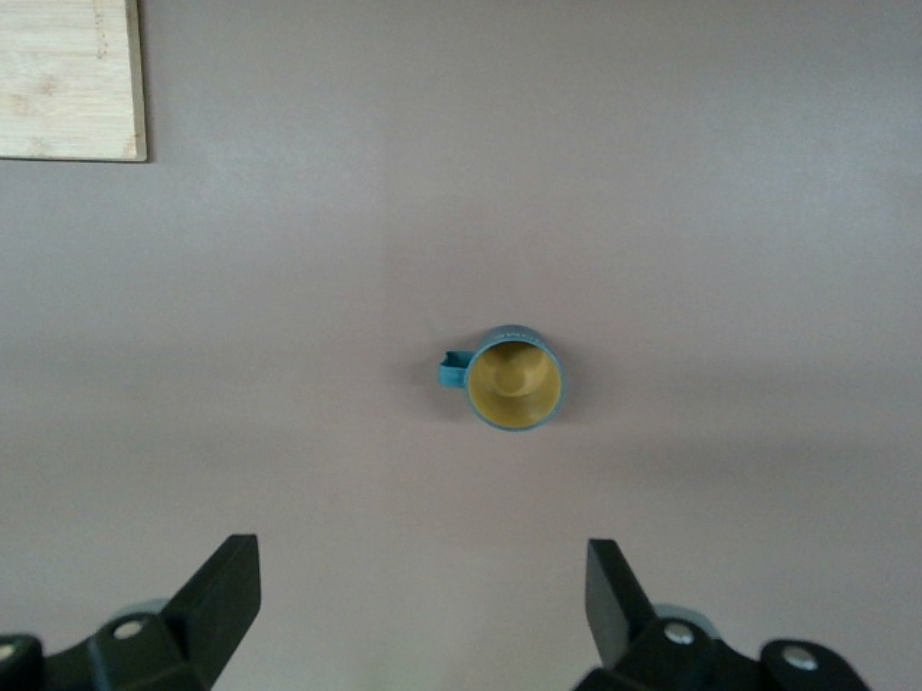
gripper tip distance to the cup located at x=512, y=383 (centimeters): 39.5
